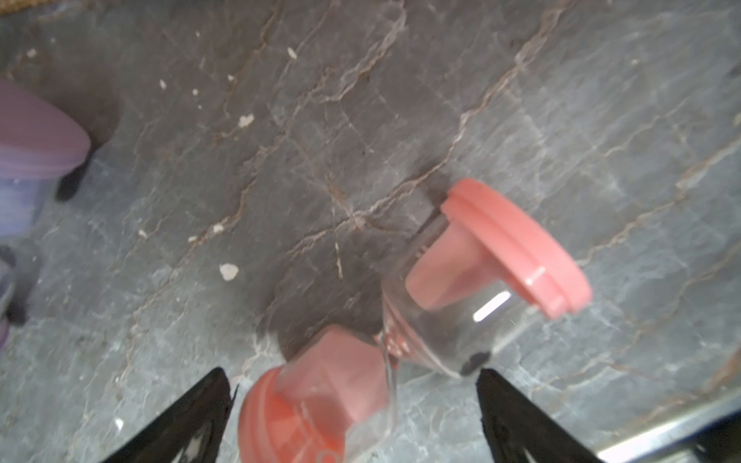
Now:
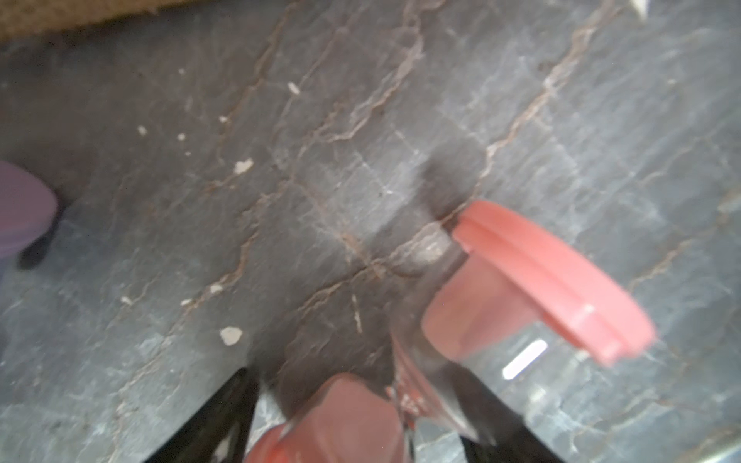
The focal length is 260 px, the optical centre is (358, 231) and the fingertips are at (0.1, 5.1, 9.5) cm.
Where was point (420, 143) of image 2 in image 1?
[400, 108]
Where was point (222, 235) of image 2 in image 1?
[226, 181]
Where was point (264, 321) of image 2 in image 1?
[258, 261]
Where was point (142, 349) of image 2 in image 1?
[154, 278]
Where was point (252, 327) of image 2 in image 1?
[247, 266]
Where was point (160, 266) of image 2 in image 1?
[172, 205]
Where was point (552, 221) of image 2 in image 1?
[518, 187]
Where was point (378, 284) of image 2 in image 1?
[359, 235]
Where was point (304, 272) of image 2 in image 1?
[294, 219]
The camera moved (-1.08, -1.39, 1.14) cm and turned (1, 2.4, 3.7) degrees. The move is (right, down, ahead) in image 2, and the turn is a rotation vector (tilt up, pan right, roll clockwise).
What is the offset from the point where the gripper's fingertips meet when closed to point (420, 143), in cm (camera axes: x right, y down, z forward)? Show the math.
Same point in image 1: (400, 108)
Lens distortion: small
Without the rotation = (400, 108) rotated by (-1, -2.4, -3.7) degrees = (381, 112)
Disparity in x = 381 - 420 = -39 px
Pixels from centre = 381 - 358 = 23 px
Depth = (focal length × move right - pixels from centre × move ahead) / disparity = (260 × (-1.08) - 23 × 1.14) / (-39) = (-280.8 - 26.22) / (-39) = -307.02 / (-39) = 7.9 cm
Right of the camera ≈ 1.9 cm
Down from the camera ≈ -2.5 cm
Offset = (right, down, depth) - fingertips = (1.9, -2.5, 7.9) - (0.1, 5.1, 9.5) = (1.8, -7.6, -1.6) cm
Between the fingers? no
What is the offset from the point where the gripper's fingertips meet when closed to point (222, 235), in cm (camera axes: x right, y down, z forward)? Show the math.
Same point in image 1: (226, 181)
Lens distortion: small, but non-square pixels can throw off triangulation
Estimated depth ≈ 8.6 cm
Right of the camera = (x - centre x) × depth / focal length = (222 - 358) × 8.6 / 260 = -4.5 cm
Down from the camera = (y - centre y) × depth / focal length = (235 - 231) × 8.6 / 260 = 0.1 cm
Offset = (right, down, depth) - fingertips = (-4.5, 0.1, 8.6) - (0.1, 5.1, 9.5) = (-4.6, -5.0, -0.9) cm
Between the fingers? no
